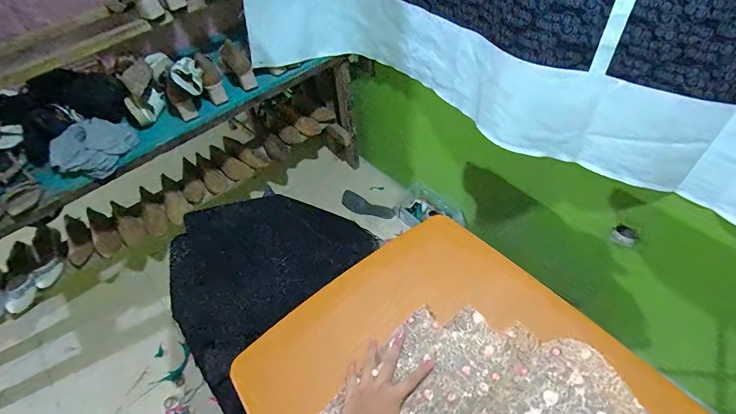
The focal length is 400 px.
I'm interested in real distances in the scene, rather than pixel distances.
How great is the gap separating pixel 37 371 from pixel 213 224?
0.95m

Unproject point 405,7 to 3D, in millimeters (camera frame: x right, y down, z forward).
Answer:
(105, -565, 1130)

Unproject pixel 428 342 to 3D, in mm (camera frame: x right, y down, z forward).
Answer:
(89, 198, 584)

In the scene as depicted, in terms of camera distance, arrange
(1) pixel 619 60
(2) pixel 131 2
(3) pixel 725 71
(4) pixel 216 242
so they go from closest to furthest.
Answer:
(3) pixel 725 71 → (1) pixel 619 60 → (4) pixel 216 242 → (2) pixel 131 2

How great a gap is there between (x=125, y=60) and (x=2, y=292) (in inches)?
29.90

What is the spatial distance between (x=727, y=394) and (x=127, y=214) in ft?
6.55

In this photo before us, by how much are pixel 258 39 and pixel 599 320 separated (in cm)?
141.2

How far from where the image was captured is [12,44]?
89.5 cm

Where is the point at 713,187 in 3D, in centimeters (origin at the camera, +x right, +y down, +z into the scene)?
(68.4, -3.8, 79.1)

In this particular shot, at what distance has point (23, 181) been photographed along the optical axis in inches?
39.21

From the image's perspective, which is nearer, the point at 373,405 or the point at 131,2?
the point at 373,405

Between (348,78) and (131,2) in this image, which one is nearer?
(131,2)

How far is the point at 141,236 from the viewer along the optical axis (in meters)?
1.44

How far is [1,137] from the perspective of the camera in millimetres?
963

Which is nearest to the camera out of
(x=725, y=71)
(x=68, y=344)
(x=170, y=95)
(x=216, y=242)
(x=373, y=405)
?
(x=373, y=405)

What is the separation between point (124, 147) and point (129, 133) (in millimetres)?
60

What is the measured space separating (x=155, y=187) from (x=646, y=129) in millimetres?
1529

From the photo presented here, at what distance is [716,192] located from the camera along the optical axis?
2.599 ft

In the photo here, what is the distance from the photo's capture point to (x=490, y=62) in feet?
3.05

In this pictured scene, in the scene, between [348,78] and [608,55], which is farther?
[348,78]

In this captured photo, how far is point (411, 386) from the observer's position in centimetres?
55.1

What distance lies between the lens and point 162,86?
113.9cm

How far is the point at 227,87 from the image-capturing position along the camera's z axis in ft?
3.92
